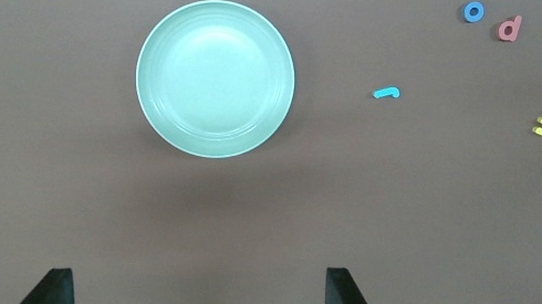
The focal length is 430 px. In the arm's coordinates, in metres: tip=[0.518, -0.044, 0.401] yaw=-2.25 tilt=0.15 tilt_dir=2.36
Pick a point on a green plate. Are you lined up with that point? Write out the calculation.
Green plate: pixel (216, 81)
Spot straight below the gripper: (224, 91)
Offset right in the image: about -0.010 m
Offset up in the image: about 0.014 m
Image right, in the arm's axes = (cos(yaw), sin(yaw)) = (cos(-2.25), sin(-2.25)) = (-0.628, -0.778)
Image up, in the arm's axes = (-sin(yaw), cos(yaw)) = (0.778, -0.628)
Move = offset right * image right + offset up * image up = -0.010 * (-0.628, -0.778) + 0.014 * (0.778, -0.628) = (0.017, -0.001) m
Goal = tip + move = (0.518, -0.044) + (0.017, -0.001) = (0.535, -0.045) m
Length of the move = sqrt(0.017^2 + (-0.001)^2) = 0.017 m
Lined up (within 0.02 m)? 0.017 < 0.02, so yes
